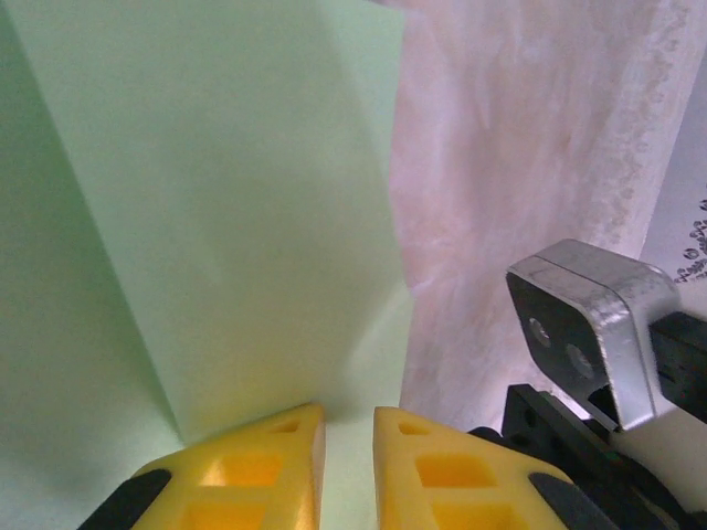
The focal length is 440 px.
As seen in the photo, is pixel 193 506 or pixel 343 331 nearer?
pixel 193 506

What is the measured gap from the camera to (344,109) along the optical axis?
8.5 cm

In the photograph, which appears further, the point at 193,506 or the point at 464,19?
the point at 464,19

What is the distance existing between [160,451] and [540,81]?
161 millimetres

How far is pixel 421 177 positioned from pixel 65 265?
83 mm

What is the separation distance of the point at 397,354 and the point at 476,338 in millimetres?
59

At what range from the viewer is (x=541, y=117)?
163 mm

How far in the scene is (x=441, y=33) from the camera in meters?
0.102

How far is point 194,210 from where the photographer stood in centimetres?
6.7

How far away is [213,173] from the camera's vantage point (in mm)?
68

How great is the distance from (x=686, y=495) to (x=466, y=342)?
7.5 centimetres

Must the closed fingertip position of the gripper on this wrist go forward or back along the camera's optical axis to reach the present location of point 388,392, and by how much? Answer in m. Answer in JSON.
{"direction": "forward", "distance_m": 0.036}

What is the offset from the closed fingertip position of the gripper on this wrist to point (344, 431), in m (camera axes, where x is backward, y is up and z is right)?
(-0.020, -0.008, -0.001)

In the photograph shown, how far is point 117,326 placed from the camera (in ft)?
0.207

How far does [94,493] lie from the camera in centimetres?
6.8

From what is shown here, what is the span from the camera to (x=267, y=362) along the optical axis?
89mm

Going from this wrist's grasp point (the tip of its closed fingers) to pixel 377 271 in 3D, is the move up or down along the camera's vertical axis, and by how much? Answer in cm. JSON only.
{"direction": "up", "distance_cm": 3.4}

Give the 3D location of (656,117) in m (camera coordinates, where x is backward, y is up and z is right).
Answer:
(-0.342, 0.120, 0.247)

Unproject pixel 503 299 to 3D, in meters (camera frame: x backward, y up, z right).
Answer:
(-0.184, -0.013, 0.066)

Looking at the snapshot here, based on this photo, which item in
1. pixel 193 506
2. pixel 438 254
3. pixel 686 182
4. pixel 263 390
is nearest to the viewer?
pixel 193 506

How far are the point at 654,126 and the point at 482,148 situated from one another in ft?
0.997

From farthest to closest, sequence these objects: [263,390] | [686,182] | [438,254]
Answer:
[686,182]
[438,254]
[263,390]

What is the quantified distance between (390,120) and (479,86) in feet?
0.139

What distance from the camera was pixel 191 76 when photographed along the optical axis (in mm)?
61

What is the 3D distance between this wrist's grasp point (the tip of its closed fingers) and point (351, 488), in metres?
0.044

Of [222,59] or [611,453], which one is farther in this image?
[611,453]

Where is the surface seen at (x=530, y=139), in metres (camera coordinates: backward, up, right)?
(-0.160, 0.048, 0.068)
